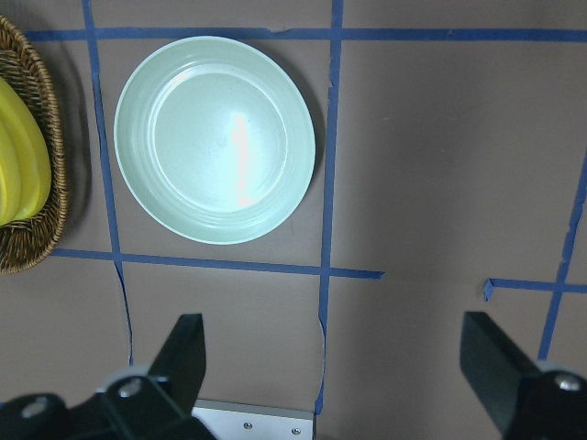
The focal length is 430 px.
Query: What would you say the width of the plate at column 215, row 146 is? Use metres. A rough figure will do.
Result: The plate at column 215, row 146: about 0.19 m.
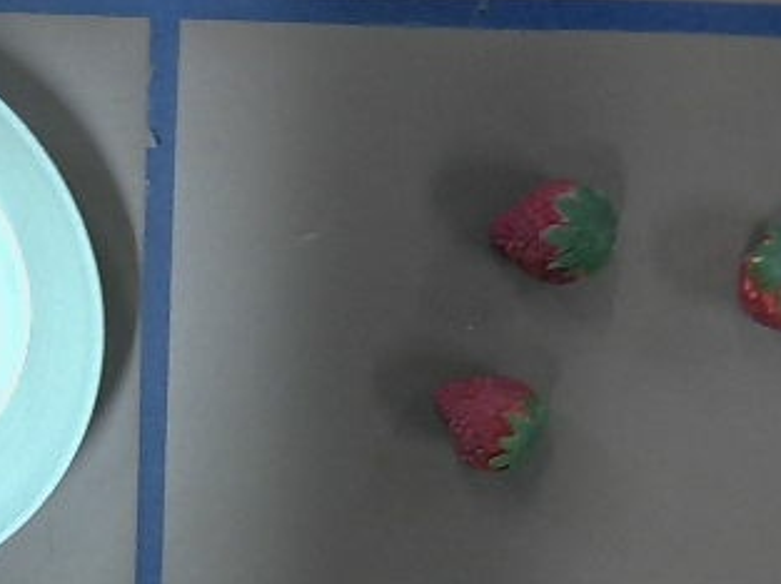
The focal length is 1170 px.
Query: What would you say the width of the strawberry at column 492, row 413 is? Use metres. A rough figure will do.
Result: The strawberry at column 492, row 413: about 0.03 m.
